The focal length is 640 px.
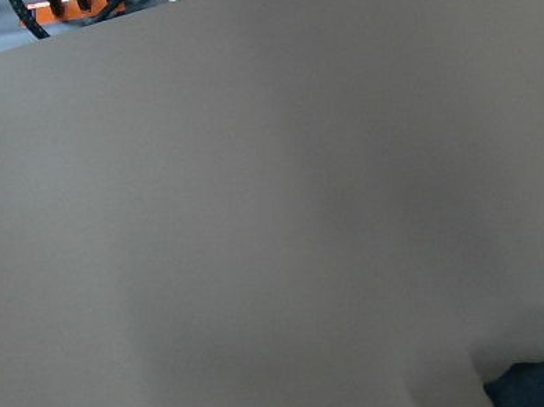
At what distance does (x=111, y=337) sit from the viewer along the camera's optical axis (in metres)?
0.259

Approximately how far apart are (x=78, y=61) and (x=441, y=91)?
0.171 meters

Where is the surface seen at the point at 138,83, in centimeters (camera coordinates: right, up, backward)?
(-6.3, 5.7, -30.4)

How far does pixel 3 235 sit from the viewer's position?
27.6 cm

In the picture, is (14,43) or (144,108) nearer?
(144,108)

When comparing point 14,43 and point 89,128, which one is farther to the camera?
point 14,43

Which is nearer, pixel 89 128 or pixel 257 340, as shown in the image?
pixel 257 340

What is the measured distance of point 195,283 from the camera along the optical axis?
0.882 feet

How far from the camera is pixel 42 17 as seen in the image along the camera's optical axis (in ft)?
1.200

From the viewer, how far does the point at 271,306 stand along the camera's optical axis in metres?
0.265

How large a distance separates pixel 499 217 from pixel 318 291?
0.280 ft

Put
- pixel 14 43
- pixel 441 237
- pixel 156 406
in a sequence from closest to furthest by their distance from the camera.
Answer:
pixel 156 406
pixel 441 237
pixel 14 43

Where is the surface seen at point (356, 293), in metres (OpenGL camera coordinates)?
(0.035, -0.037, -0.268)

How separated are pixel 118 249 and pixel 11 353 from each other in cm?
6.1

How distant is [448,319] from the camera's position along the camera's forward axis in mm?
265

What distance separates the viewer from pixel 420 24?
1.035 ft

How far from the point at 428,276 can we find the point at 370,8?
0.134 m

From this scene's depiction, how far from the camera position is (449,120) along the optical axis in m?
0.299

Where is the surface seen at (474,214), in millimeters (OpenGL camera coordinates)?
(87, -5, -283)

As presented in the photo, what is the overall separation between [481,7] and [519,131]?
0.218ft

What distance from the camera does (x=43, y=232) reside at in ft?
0.906

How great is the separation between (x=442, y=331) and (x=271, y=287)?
0.072m

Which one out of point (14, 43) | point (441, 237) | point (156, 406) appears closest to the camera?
point (156, 406)
